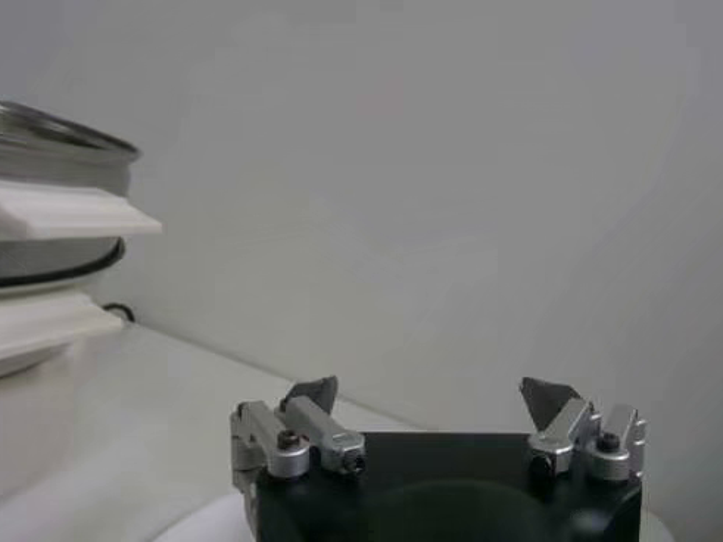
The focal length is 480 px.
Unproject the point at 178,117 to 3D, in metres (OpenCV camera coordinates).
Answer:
(-0.209, -0.177, 0.577)

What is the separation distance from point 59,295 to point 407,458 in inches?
8.84

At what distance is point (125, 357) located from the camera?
1.739ft

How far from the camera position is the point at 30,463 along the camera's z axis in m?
0.319

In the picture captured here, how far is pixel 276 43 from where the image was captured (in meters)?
0.536

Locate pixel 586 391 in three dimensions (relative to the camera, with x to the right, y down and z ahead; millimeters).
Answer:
(247, 132, 505)

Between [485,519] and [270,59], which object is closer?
[485,519]

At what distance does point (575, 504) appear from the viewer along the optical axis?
4.98 inches

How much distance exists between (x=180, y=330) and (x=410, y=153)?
347 millimetres

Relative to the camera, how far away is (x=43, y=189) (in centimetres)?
24.6

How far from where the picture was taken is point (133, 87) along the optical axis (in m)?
0.589

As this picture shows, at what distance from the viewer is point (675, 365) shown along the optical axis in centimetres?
47.9

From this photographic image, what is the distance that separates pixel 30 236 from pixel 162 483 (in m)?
0.228

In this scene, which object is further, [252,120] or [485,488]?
[252,120]

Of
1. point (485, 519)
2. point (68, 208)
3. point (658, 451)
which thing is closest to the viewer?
point (485, 519)

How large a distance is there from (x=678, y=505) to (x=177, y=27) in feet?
2.553

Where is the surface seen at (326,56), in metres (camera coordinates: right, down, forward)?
(-0.037, -0.230, 0.523)

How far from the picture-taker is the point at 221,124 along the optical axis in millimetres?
564

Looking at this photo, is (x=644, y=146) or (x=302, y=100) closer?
(x=644, y=146)

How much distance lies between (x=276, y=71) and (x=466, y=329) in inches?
13.86

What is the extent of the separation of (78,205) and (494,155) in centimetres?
37.8

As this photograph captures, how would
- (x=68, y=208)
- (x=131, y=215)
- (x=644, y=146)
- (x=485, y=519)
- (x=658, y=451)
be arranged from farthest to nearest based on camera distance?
(x=658, y=451)
(x=644, y=146)
(x=131, y=215)
(x=68, y=208)
(x=485, y=519)

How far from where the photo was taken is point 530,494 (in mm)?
131
